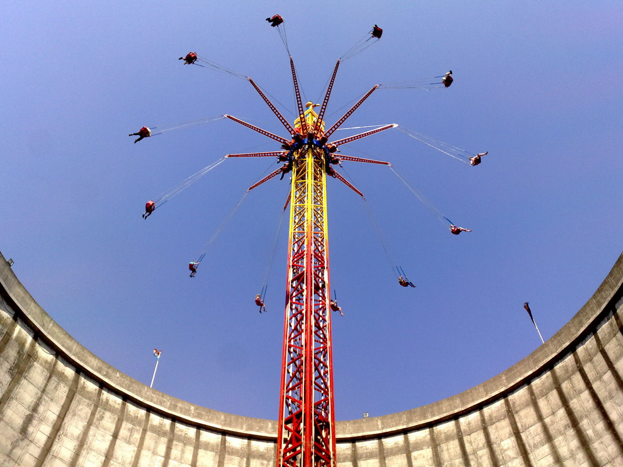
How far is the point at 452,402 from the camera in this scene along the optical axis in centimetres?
3706

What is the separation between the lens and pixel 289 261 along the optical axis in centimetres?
3809

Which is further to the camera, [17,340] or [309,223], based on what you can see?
[309,223]

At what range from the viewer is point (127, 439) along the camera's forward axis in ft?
111

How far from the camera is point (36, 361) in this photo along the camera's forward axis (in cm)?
3066

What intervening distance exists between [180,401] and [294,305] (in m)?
11.5

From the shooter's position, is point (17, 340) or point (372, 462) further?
point (372, 462)

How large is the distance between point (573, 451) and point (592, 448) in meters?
1.28

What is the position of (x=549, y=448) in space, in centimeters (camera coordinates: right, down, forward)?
(1472, 1333, 3098)

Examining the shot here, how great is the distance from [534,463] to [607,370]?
7.55 metres

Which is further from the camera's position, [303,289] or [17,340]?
[303,289]

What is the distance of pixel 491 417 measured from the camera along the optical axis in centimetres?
3500

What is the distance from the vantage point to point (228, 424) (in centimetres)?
3778

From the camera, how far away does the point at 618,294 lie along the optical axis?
2883 cm

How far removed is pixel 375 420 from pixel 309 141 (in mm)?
23349

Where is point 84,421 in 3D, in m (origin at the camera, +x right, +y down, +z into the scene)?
(-14.57, 12.07, 32.06)

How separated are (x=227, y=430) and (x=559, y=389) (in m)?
23.3

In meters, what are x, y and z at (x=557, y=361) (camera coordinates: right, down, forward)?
(16.14, 8.39, 32.84)

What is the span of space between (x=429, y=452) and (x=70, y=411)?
80.5 feet

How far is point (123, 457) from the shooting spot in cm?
3284

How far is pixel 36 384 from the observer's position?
30.2 metres
